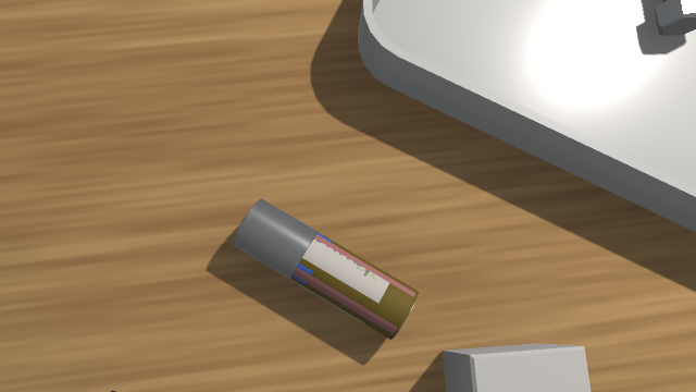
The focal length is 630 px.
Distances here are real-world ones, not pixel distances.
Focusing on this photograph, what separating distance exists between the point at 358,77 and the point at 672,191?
0.430ft

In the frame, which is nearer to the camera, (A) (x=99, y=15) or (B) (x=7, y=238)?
(B) (x=7, y=238)

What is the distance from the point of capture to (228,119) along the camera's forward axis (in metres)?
0.261

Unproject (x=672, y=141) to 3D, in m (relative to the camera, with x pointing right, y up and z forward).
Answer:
(0.137, 0.023, 0.266)

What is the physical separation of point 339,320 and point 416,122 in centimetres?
8.8

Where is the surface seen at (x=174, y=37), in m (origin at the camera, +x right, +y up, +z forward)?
(-0.074, 0.067, 0.267)

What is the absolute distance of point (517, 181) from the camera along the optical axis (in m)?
0.262

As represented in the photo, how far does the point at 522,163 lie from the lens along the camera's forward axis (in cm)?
26.4

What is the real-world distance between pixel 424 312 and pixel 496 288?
0.101ft

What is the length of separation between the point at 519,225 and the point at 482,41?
0.081 meters

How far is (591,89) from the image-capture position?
269 mm

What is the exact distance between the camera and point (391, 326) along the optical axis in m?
0.229

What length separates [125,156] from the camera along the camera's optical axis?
0.838ft

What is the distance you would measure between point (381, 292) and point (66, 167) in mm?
136

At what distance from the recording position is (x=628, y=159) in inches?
9.23

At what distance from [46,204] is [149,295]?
0.055 meters

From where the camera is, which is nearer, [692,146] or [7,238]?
[7,238]

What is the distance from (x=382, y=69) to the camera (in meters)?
0.257

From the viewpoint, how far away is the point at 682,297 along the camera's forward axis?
25.6 cm

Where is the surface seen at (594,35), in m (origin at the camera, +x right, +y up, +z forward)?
(0.108, 0.070, 0.275)
